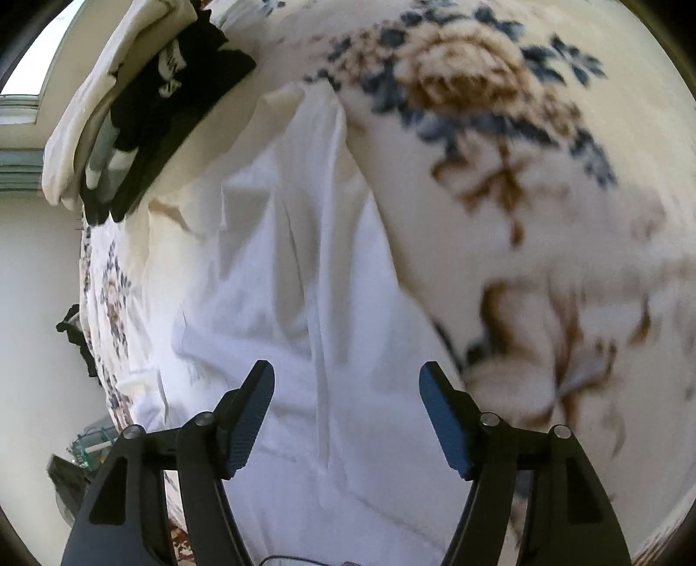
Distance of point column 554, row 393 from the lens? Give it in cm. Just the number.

12

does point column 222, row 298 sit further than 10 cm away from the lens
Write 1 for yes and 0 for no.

1

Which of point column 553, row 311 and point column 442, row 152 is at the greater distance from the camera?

point column 442, row 152

